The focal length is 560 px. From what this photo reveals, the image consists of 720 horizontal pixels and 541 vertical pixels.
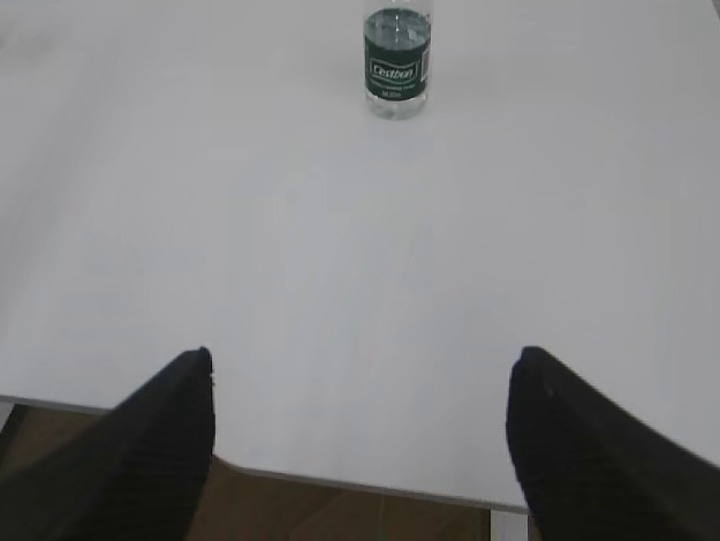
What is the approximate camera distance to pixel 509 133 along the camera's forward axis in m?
0.51

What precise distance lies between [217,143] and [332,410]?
27.3cm

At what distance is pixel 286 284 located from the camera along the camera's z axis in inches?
16.86

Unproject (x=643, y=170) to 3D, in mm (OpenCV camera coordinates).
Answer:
(241, -86, 481)

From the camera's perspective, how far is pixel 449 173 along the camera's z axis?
0.49 m

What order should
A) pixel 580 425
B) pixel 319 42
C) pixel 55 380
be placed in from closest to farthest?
1. pixel 580 425
2. pixel 55 380
3. pixel 319 42

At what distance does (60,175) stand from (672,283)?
0.50 metres

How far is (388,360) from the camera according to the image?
15.37 inches

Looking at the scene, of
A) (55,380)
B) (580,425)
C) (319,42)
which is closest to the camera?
(580,425)

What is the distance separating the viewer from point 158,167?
0.50 meters

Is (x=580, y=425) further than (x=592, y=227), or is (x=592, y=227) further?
(x=592, y=227)

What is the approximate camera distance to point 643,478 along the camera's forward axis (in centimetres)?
7.4

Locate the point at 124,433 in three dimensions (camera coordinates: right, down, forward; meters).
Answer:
(-0.034, 0.024, 0.084)

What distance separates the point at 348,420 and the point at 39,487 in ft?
1.00

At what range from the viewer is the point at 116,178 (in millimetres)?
491

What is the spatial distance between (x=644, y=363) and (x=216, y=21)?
1.758 feet

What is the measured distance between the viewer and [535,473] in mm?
104

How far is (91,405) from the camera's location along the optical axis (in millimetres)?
378

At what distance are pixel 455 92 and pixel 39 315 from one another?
0.41 m

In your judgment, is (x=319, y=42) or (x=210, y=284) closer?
(x=210, y=284)

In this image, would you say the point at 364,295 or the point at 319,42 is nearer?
the point at 364,295

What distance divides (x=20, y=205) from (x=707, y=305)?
0.54 meters

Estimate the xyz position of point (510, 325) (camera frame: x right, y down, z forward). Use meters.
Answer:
(0.107, 0.039, 0.403)
